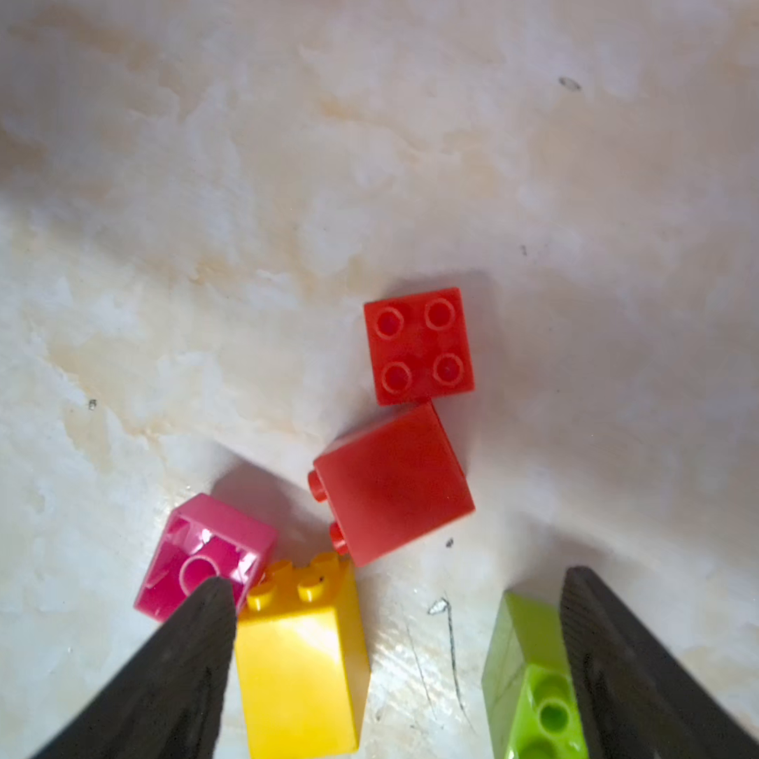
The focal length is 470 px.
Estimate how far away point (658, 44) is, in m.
0.170
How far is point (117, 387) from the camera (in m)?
0.176
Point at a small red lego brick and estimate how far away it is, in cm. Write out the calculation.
Pixel: (417, 327)
Opposite edges: (370, 355), (467, 339)
Span in the image = sqrt((467 - 370)^2 + (355 - 339)^2) = 98 px
True span ≈ 3.1 cm
Distance from the camera = focal length * true span / span in the image = 470 * 3.1 / 98 = 14.9 cm
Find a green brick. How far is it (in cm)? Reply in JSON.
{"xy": [529, 685], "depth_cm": 12.6}
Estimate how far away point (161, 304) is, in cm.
17.7
